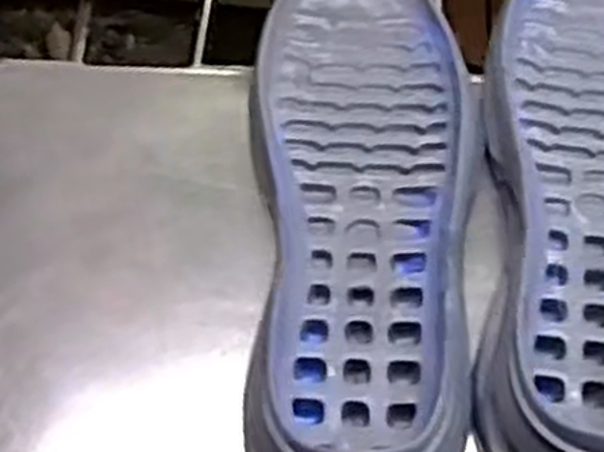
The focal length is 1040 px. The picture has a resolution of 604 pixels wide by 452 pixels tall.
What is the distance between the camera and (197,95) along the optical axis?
1.910 feet

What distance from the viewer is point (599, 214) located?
0.514 metres

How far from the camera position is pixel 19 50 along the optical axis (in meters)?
0.909

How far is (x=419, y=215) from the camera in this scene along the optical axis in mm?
522

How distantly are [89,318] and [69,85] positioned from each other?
0.142 m

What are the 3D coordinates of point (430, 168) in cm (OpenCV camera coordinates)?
(6.6, -3.0, 53.4)

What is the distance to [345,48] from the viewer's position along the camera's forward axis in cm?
56.8

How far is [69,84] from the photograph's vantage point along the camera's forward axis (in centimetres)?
58.9

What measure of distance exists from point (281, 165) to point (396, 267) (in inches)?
3.06

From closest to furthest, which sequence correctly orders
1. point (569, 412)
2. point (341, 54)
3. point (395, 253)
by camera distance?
point (569, 412)
point (395, 253)
point (341, 54)

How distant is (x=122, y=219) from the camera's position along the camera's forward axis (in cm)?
54.7

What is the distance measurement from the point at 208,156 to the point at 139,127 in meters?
0.043

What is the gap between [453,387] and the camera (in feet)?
1.499

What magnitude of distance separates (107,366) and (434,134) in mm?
204

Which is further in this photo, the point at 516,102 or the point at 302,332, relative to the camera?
the point at 516,102

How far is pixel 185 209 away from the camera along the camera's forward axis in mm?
549

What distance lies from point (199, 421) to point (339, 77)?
197mm

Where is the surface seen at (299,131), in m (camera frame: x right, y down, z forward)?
(-0.001, -0.049, 0.547)

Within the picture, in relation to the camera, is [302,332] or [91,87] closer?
[302,332]

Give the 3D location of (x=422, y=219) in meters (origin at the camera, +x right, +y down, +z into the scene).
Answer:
(0.061, -0.003, 0.522)

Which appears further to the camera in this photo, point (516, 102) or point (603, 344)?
point (516, 102)

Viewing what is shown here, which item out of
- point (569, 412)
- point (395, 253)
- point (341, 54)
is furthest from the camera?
point (341, 54)

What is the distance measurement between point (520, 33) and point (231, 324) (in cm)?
22.2
